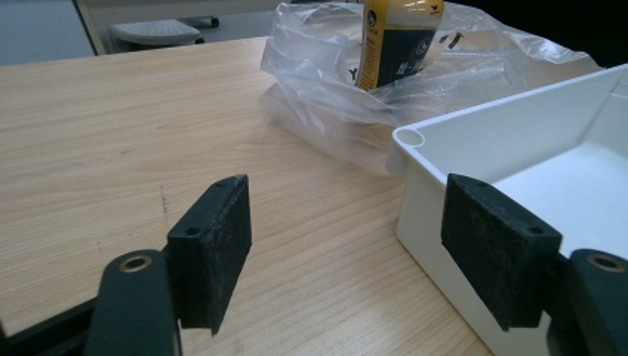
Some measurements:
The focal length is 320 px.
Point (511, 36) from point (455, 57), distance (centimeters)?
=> 18.2 cm
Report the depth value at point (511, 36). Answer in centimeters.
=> 35.2 cm
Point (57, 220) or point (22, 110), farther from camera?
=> point (22, 110)
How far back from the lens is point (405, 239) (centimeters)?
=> 22.0 cm
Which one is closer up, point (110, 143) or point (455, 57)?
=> point (455, 57)
